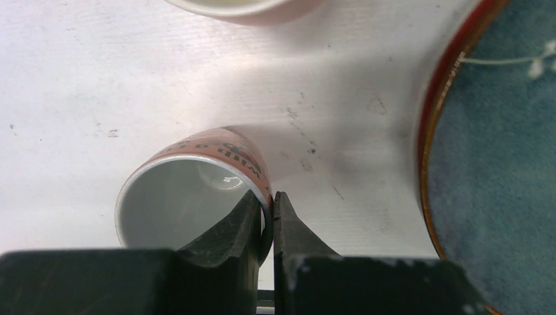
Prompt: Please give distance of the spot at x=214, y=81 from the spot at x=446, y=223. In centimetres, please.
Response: 15.9

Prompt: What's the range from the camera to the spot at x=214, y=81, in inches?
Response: 7.9

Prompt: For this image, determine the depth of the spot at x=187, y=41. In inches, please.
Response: 7.7

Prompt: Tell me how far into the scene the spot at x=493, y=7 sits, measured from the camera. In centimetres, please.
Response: 11.9

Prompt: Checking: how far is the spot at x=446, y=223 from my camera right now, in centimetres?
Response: 15.1

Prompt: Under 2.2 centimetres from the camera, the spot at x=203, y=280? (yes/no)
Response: no

